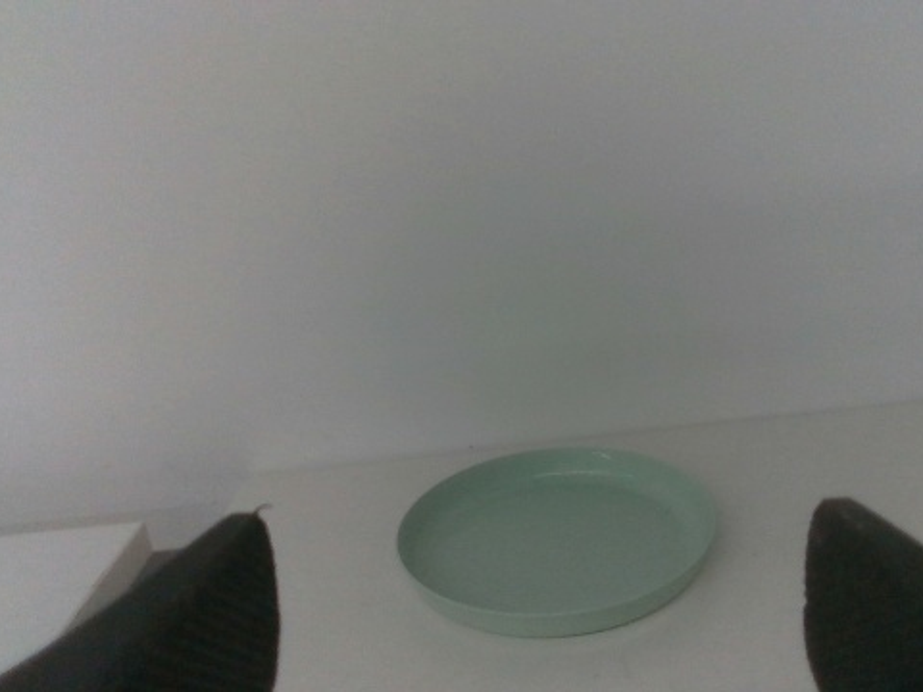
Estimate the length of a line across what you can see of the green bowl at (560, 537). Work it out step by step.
True span: about 18.8 cm
Opposite edges: (397, 543), (712, 543)
Span in pixels = 712 - 397 = 315 px
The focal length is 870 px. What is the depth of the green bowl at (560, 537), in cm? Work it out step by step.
Depth = focal length * true span / span in pixels = 870 * 18.8 / 315 = 51.9 cm
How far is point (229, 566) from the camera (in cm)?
10.2
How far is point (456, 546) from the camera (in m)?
0.538
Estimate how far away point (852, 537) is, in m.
0.105
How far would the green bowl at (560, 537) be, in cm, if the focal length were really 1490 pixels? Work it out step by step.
Depth = focal length * true span / span in pixels = 1490 * 18.8 / 315 = 88.9 cm
